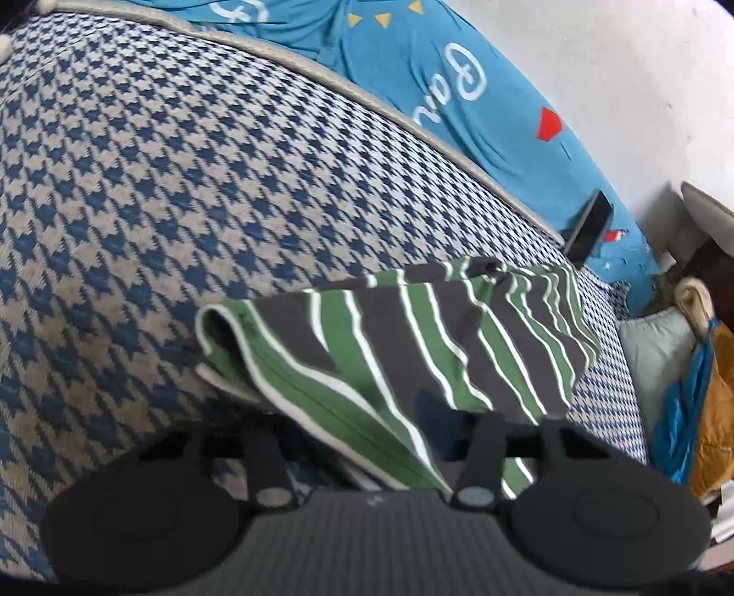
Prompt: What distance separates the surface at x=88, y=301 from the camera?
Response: around 11.4 cm

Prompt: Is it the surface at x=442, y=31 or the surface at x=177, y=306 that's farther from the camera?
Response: the surface at x=442, y=31

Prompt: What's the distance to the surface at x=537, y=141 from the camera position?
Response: around 45.4 cm

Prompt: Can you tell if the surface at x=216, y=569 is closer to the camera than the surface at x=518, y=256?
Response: yes

